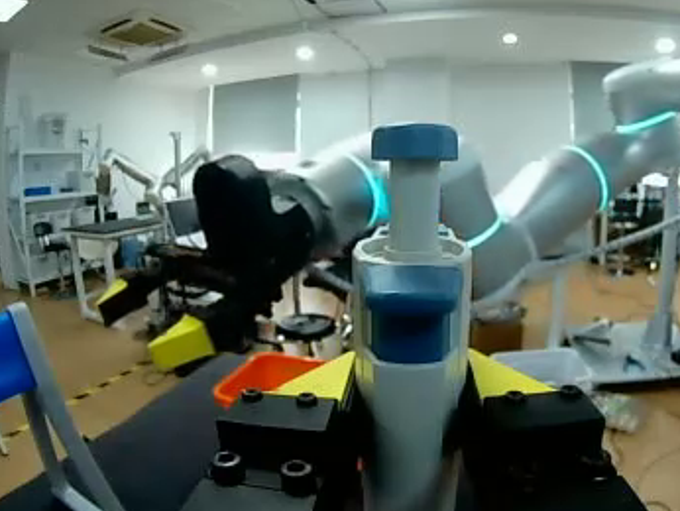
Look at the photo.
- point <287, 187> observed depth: 0.37 m
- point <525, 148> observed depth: 4.64 m
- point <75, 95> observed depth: 4.08 m
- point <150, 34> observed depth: 3.54 m
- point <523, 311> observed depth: 2.24 m
